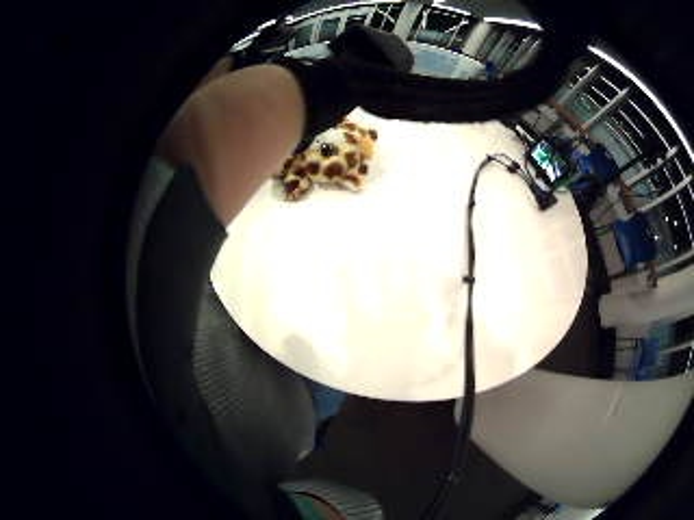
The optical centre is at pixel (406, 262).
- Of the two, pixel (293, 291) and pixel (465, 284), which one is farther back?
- Pixel (465, 284).
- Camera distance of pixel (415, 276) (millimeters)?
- 195 mm.
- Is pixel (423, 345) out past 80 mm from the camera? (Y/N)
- Y.
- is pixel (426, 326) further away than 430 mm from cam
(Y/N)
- N.
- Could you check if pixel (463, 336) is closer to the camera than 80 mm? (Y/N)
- N.
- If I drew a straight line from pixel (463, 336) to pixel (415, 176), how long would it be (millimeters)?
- 231 mm.
